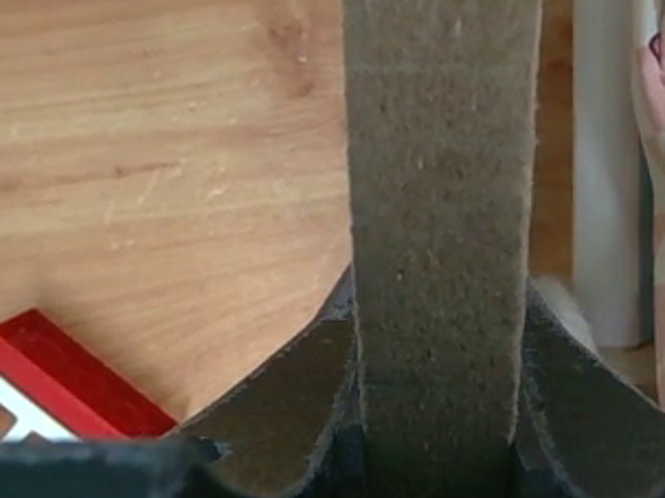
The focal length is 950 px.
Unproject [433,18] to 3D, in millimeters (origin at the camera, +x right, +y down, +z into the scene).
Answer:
(8, -17, 68)

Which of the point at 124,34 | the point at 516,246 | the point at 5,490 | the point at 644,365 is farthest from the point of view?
the point at 124,34

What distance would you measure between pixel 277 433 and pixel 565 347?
3.5cm

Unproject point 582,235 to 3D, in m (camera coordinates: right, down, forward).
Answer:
(0.080, -0.004, 0.296)

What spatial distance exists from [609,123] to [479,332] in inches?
8.80

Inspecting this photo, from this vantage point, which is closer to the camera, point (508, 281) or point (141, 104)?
point (508, 281)

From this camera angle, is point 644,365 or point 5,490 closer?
point 5,490

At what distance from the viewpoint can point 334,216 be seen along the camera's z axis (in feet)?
1.03

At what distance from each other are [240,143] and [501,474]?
239 millimetres

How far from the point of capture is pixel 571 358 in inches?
3.87

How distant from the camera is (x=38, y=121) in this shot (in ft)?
1.05

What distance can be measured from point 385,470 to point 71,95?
10.16 inches

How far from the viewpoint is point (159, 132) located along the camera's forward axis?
317mm

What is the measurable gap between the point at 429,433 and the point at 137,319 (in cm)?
25.2

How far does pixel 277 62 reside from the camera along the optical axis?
12.19 inches

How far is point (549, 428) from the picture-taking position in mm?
81

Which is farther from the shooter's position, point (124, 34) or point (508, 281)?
point (124, 34)

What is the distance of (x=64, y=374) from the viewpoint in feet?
1.01

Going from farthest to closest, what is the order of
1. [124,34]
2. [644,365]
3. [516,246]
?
1. [124,34]
2. [644,365]
3. [516,246]

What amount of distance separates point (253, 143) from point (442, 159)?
0.804 ft

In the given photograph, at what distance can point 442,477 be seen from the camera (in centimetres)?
8.7

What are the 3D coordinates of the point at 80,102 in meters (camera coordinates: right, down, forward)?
(-0.081, -0.049, 0.319)

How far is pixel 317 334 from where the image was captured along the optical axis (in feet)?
0.35
